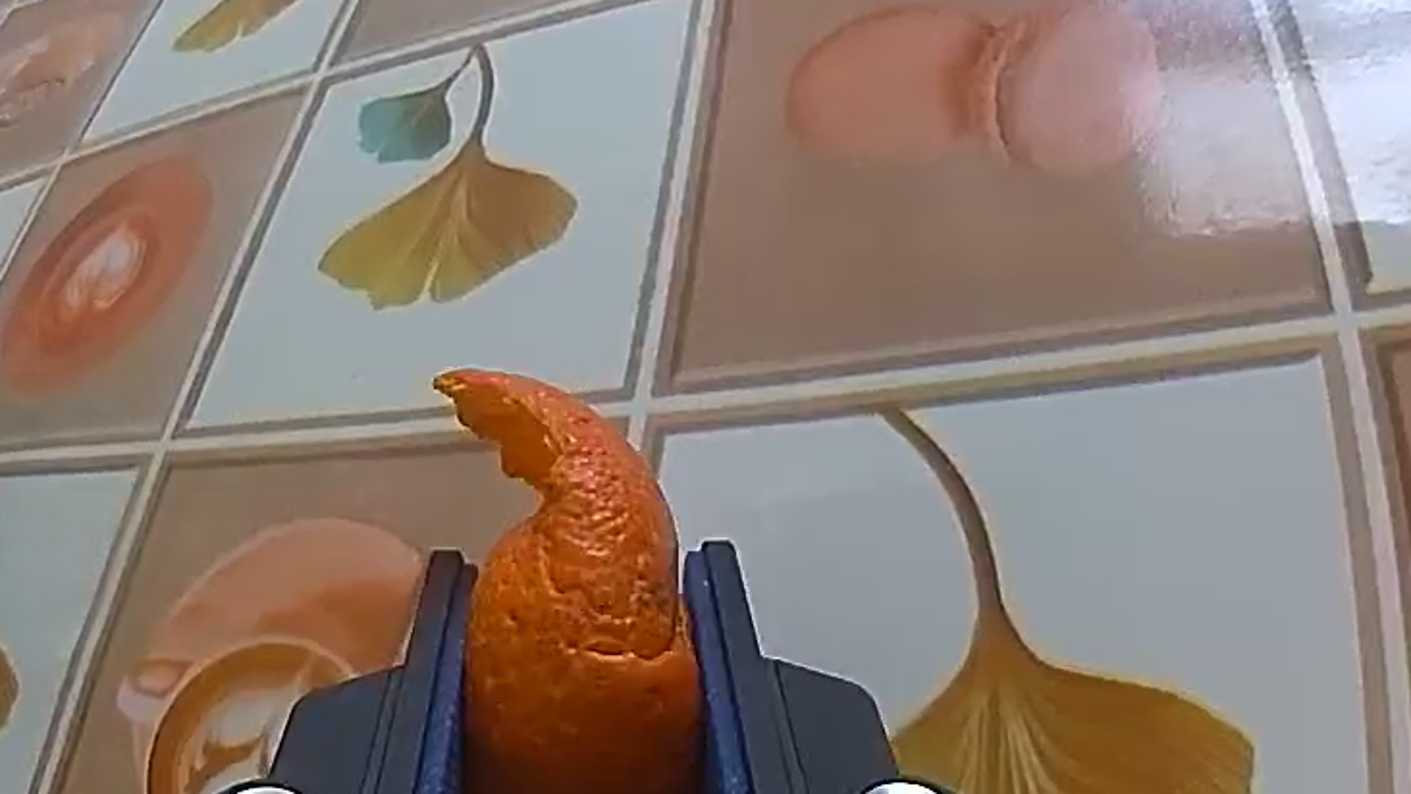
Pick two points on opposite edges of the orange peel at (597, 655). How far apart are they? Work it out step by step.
Real size ≈ 2.0 cm
Edge pixels: (465, 666), (695, 648)
Apparent size = √((695 − 465)² + (666 − 648)²) = 231 px
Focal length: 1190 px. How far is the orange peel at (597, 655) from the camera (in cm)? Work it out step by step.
Distance = focal length × real size / apparent size = 1190 × 2.0 / 231 = 10.3 cm
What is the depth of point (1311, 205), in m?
0.140
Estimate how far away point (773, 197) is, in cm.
18.6
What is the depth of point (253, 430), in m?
0.207
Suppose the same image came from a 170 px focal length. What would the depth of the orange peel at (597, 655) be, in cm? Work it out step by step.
Distance = focal length × real size / apparent size = 170 × 2.0 / 231 = 1.5 cm
